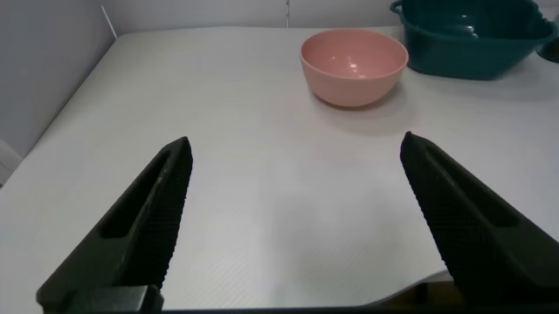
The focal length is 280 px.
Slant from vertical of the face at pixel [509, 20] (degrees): 14
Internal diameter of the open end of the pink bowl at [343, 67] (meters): 0.142
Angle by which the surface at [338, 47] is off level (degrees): 70
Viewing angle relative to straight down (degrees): 43
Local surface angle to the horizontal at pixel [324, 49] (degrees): 69
